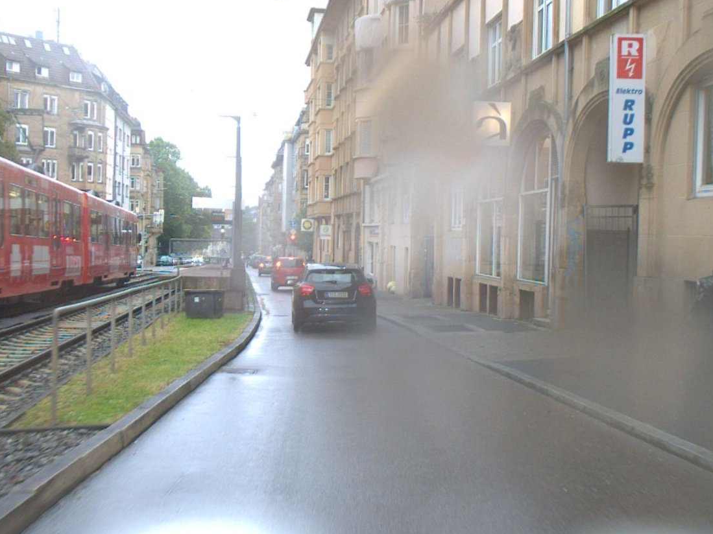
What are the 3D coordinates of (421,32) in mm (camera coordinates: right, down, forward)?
(2387, -8223, 38374)

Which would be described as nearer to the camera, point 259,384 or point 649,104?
point 259,384

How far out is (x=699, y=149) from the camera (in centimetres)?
1524

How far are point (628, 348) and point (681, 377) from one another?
3503 mm

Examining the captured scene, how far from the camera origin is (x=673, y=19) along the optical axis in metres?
16.0

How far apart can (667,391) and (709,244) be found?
3.56 meters

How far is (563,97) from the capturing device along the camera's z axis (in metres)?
21.4

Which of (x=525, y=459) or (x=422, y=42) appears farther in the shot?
(x=422, y=42)

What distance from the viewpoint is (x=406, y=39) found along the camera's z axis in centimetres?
4258

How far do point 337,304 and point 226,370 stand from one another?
24.1 feet

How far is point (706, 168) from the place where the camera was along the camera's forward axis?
15.2 metres

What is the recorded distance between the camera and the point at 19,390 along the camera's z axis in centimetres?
1199

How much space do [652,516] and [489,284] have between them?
21.1m

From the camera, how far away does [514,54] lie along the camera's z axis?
24967 millimetres

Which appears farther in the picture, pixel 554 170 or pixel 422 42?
pixel 422 42

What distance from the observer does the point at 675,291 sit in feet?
51.6

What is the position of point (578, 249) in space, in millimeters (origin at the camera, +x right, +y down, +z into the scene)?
(4345, -332, 20590)

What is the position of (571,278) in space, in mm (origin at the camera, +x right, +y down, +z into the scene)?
(4206, 212, 20584)

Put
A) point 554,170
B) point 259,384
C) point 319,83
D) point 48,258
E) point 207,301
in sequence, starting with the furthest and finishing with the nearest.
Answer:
point 319,83 > point 48,258 > point 207,301 > point 554,170 > point 259,384

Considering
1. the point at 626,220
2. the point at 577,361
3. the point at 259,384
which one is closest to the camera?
the point at 259,384

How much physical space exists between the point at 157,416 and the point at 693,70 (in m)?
9.40

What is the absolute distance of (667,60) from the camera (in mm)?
16178

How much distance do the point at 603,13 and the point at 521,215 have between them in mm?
6343
